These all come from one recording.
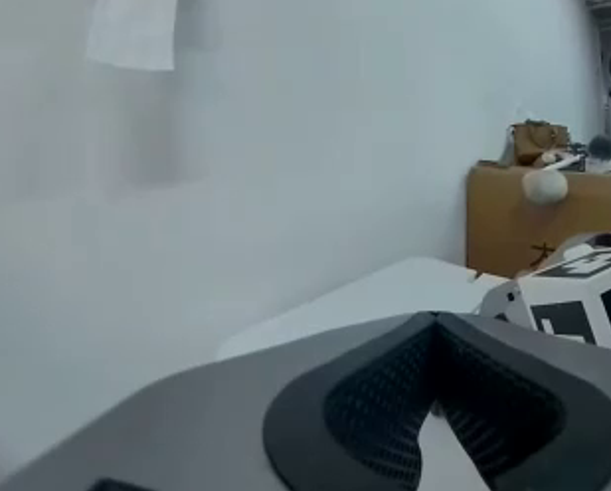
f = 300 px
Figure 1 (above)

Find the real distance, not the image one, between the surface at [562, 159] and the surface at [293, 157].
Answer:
~81.6 cm
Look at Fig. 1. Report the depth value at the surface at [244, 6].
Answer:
~41.2 cm
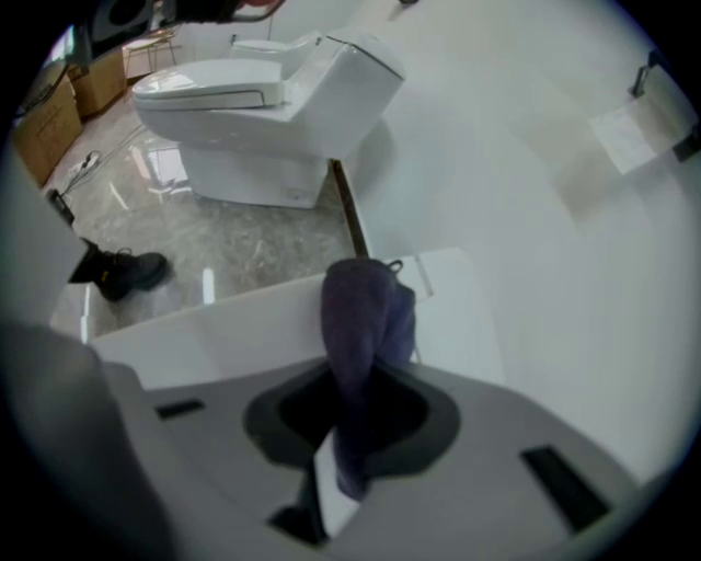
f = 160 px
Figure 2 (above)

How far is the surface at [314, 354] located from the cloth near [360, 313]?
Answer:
~4.3 cm
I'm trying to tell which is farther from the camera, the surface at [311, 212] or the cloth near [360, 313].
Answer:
The surface at [311, 212]
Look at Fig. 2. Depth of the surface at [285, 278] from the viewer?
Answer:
~57.8 cm
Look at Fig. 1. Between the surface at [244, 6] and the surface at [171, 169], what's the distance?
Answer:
~27.4 cm
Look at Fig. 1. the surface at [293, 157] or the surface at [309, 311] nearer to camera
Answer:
The surface at [309, 311]
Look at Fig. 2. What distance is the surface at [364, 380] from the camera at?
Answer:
~9.0 cm
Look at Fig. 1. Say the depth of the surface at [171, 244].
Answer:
~46.6 cm
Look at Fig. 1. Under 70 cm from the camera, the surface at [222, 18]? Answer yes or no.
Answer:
Yes
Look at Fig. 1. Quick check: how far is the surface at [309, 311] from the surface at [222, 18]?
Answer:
~44.7 cm
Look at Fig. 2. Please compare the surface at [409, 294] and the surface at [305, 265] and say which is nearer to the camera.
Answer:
The surface at [409, 294]
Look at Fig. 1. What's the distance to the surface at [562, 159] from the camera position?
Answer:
~65.8 cm
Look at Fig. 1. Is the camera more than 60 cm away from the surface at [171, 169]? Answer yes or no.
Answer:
No
